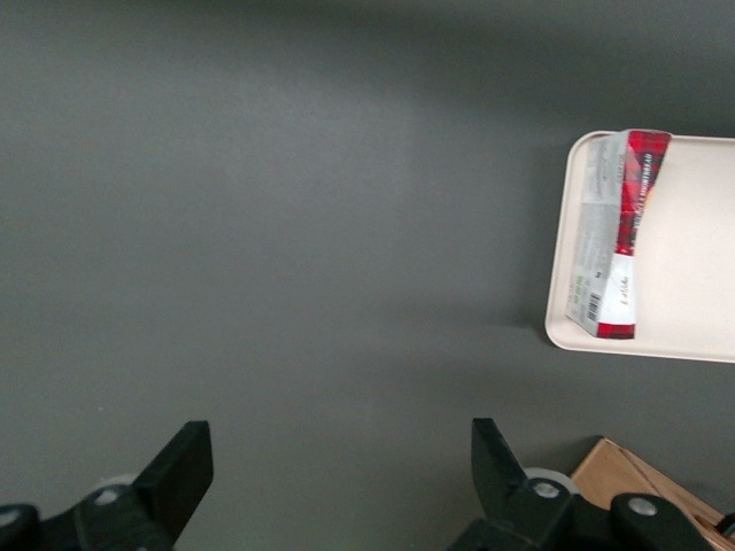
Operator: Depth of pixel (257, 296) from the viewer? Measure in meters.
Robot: 0.583 m
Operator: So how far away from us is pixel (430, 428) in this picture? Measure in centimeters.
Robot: 60.0 cm
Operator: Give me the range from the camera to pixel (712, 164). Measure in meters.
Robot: 0.511 m
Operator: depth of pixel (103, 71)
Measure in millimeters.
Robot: 543 mm
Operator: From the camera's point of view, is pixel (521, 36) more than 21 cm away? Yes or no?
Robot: Yes
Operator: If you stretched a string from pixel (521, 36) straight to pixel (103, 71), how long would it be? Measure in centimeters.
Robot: 50.1 cm
